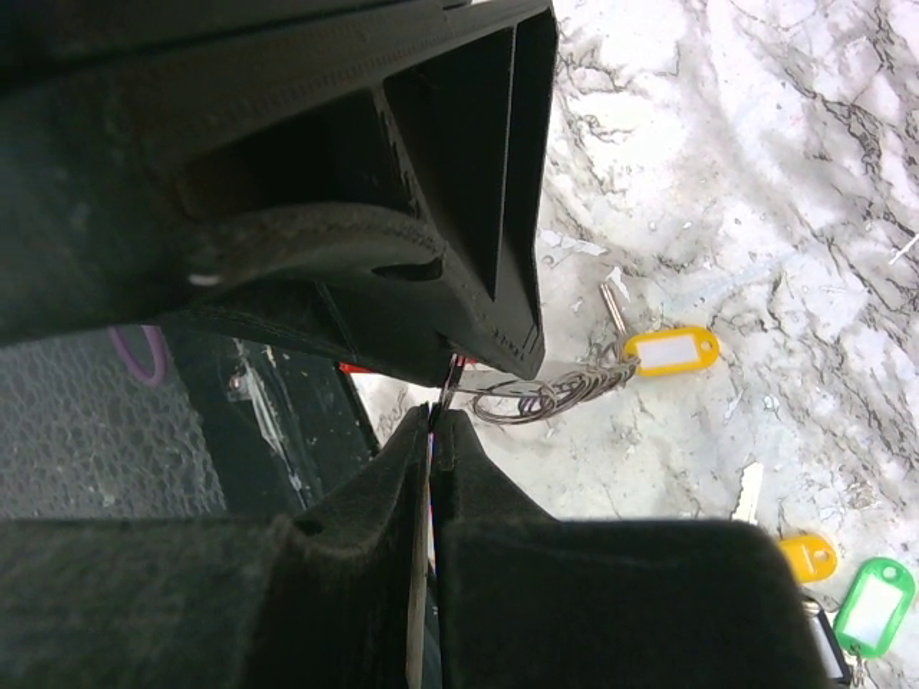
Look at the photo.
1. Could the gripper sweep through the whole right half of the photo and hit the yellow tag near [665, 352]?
Yes.
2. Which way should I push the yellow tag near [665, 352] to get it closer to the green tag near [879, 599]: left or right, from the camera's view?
Right.
